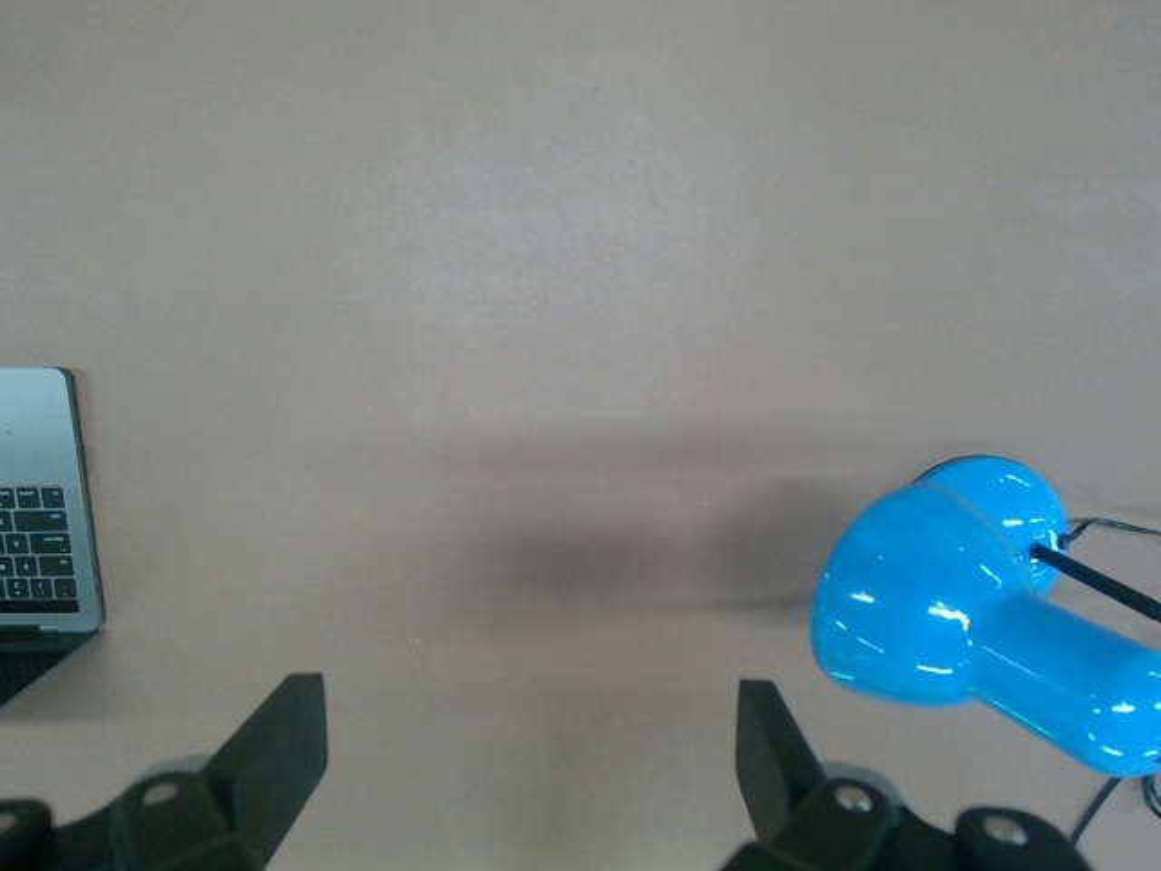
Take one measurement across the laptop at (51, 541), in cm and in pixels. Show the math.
Physical size ≈ 22.4 cm
Opposite edges: (51, 369), (51, 666)
Apparent size = 666 − 369 = 297 px
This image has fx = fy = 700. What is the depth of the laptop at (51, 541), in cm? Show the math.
Distance from the camera = focal length × physical size / apparent size = 700 × 22.4 / 297 = 52.8 cm
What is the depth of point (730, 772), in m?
0.588
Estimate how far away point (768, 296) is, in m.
0.523
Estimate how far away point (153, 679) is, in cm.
57.4
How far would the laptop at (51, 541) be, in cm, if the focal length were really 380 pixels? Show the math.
Distance from the camera = focal length × physical size / apparent size = 380 × 22.4 / 297 = 28.7 cm
